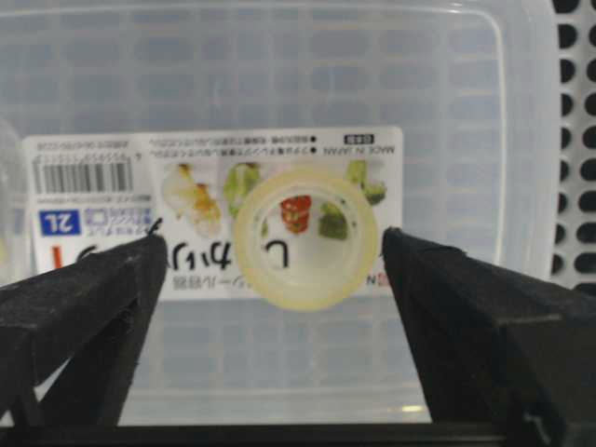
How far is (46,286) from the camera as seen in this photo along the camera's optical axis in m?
0.12

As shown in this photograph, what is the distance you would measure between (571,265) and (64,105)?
19.9 cm

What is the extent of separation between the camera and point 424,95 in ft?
0.61

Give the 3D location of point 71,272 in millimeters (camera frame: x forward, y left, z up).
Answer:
(125, 46, -11)

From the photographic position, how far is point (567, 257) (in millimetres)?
237

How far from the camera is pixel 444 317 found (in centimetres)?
11.7

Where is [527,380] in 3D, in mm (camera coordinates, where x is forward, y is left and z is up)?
(89, -36, -24)

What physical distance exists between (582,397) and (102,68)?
15.6cm

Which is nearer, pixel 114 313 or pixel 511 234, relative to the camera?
pixel 114 313

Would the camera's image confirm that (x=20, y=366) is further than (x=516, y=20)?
No

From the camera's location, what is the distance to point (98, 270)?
4.99 inches

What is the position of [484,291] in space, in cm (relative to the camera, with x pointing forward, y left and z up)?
(10.9, -3.6, -1.3)

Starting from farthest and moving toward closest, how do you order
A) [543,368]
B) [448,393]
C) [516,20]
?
[516,20] → [448,393] → [543,368]

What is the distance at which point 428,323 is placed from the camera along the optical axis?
0.14 m

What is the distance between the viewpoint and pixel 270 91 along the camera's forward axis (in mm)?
185

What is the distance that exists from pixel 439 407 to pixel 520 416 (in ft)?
0.13

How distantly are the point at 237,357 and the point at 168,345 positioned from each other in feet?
0.09

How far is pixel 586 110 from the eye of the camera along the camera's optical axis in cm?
22.8

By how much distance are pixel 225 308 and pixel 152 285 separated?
0.07 meters

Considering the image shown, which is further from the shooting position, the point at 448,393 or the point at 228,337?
the point at 228,337

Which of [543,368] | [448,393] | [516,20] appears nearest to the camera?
[543,368]

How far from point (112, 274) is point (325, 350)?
4.51 inches

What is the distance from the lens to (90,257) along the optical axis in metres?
0.14
